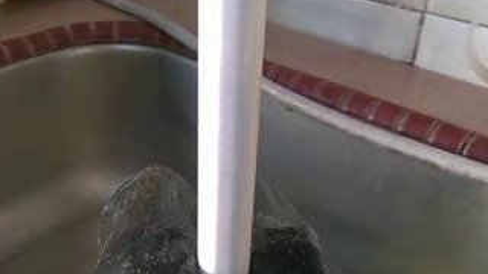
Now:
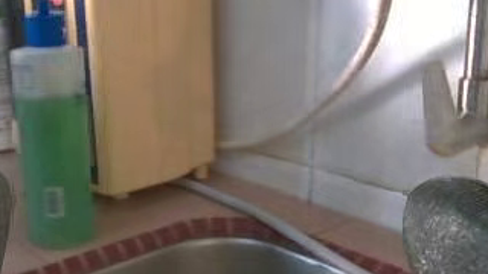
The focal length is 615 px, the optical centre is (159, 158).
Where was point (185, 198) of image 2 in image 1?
[73, 3]
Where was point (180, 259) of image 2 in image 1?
[58, 69]
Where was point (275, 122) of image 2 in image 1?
out of view
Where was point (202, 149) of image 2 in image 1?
out of view
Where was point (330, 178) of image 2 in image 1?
out of view
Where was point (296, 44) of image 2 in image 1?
out of view
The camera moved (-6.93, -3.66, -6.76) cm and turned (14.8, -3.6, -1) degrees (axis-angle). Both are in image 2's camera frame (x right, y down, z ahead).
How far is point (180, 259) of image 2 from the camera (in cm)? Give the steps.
Match in image 1: (58, 69)
Lens distortion: small
Without the rotation = (58, 69) rotated by (-14.8, 3.6, 1) degrees = (98, 228)
Disparity in x = 98 - 180 = -82 px
Pixels from centre = 98 - 159 = -61 px
Depth = (focal length × move right - pixels from centre × move ahead) / disparity = (615 × (-6.93) - (-61) × (-6.76)) / (-82) = (-4261.95 - 412.36) / (-82) = -4674.31 / (-82) = 57.0 cm
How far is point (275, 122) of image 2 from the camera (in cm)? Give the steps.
Match in image 1: out of view, so can't triangulate
Depth by eye ≈ 63.6 cm
